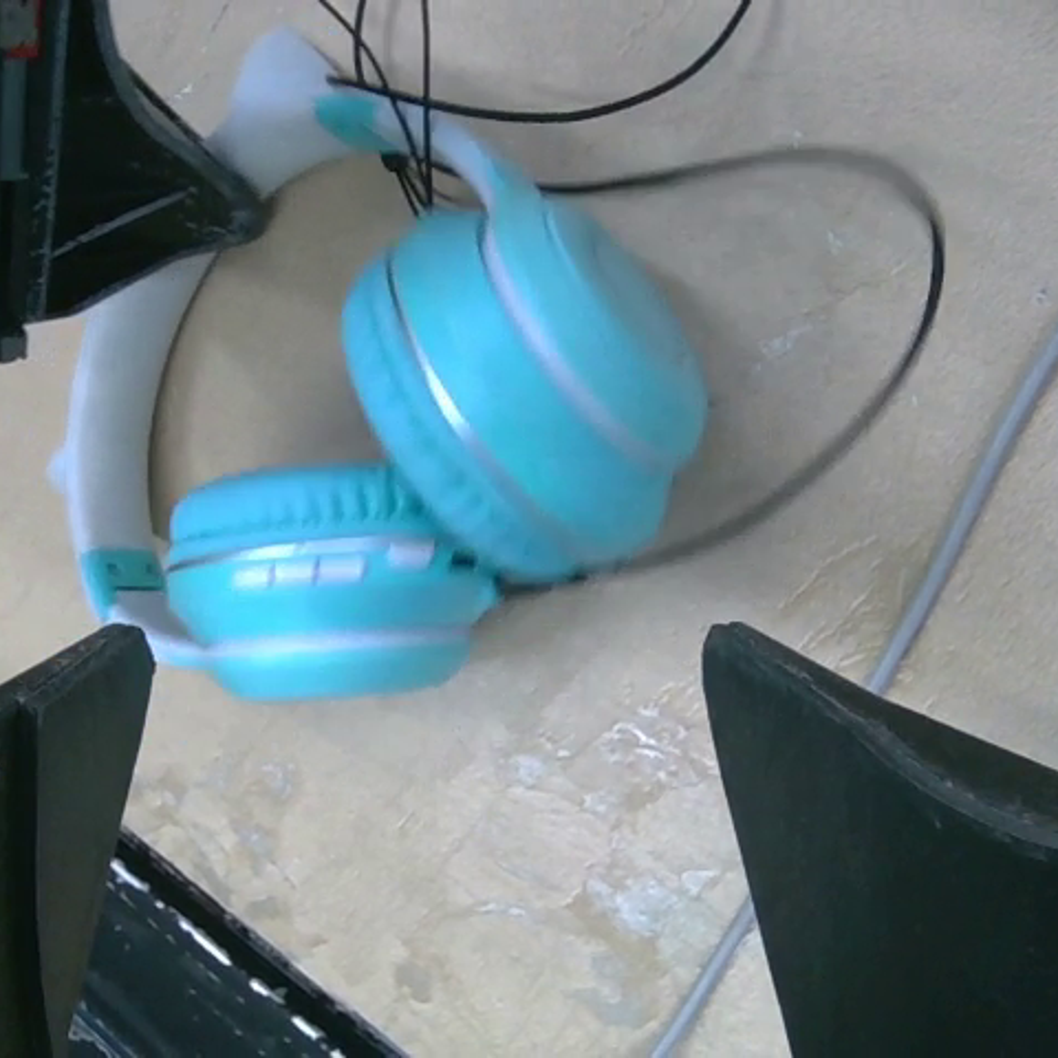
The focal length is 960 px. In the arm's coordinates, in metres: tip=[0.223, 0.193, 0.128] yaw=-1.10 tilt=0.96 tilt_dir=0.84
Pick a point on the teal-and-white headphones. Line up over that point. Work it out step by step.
Teal-and-white headphones: at (316, 594)
Spot straight below the gripper: (636, 592)
Error right in the picture ≈ -0.051 m
Error up in the picture ≈ 0.003 m
Picture right, in the arm's axes = (cos(yaw), sin(yaw)) = (cos(-1.10), sin(-1.10)) = (0.454, -0.891)
Picture up, in the arm's axes = (-sin(yaw), cos(yaw)) = (0.891, 0.454)
Move = error right × picture right + error up × picture up = -0.051 × (0.454, -0.891) + 0.003 × (0.891, 0.454) = (-0.020, 0.047) m
Target = tip + move = (0.223, 0.193) + (-0.020, 0.047) = (0.203, 0.240) m
Distance to move = √((-0.020)² + 0.047²) = 0.051 m
Lined up before moving (within 0.02 m)? 0.051 ≥ 0.02, so no
